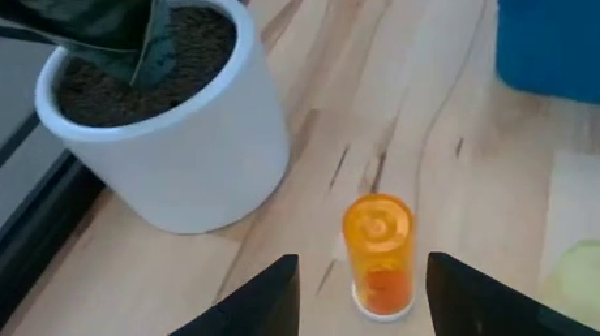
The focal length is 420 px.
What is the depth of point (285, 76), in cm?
26.4
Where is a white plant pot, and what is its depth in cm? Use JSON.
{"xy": [163, 125], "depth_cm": 15.2}
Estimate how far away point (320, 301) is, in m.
0.184
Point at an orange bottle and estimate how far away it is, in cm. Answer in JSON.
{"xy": [380, 254], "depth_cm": 13.3}
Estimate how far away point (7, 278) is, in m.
0.202
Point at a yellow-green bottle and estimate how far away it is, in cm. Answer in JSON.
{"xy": [598, 281], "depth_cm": 17.1}
